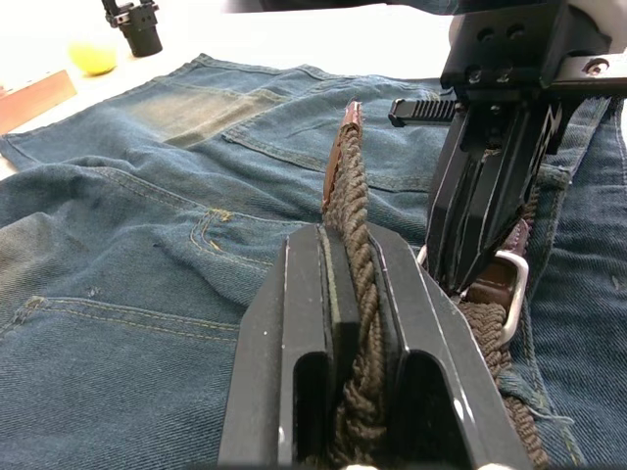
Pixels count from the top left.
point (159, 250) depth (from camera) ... 23.6cm
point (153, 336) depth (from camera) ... 19.7cm
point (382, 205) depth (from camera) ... 23.3cm
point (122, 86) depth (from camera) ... 54.0cm
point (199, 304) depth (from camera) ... 20.6cm
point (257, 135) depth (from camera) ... 34.2cm
